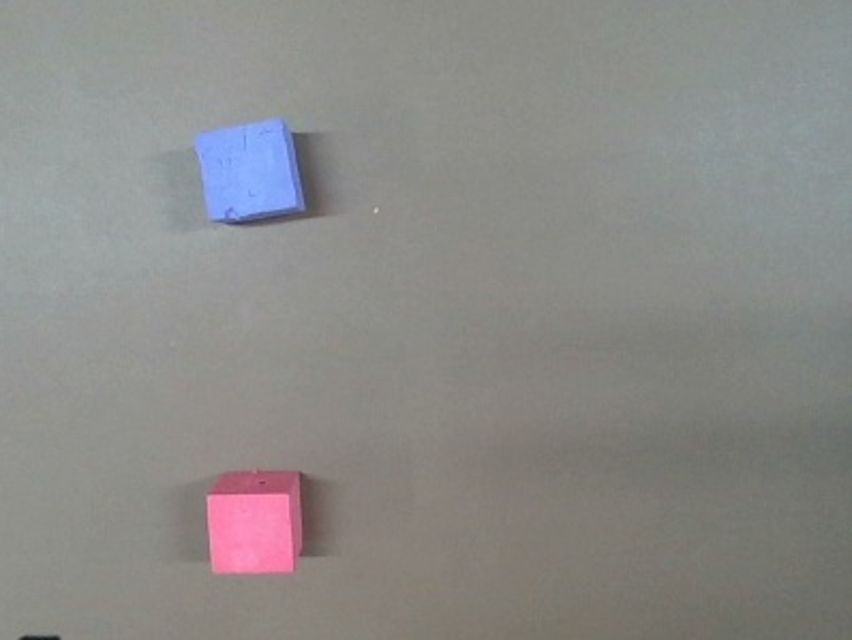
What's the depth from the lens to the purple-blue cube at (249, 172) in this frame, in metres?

about 0.557 metres

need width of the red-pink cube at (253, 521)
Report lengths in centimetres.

about 6.9 centimetres

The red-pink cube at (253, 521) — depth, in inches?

about 23.4 inches

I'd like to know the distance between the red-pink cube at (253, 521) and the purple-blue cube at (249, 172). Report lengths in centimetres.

about 24.4 centimetres

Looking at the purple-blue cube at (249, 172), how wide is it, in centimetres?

about 6.5 centimetres

